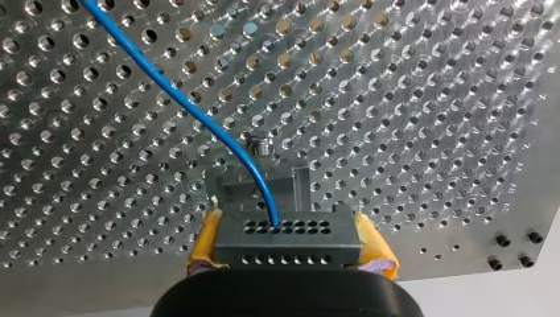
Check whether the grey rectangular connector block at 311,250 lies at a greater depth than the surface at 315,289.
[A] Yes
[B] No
A

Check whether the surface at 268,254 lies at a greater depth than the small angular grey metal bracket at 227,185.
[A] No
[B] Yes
A

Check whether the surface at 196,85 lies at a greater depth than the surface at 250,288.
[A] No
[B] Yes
B

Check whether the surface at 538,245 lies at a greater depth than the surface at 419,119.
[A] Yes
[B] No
A

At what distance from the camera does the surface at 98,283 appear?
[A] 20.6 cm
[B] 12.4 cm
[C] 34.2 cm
C

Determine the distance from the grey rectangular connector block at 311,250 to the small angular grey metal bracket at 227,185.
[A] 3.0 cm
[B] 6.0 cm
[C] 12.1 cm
B

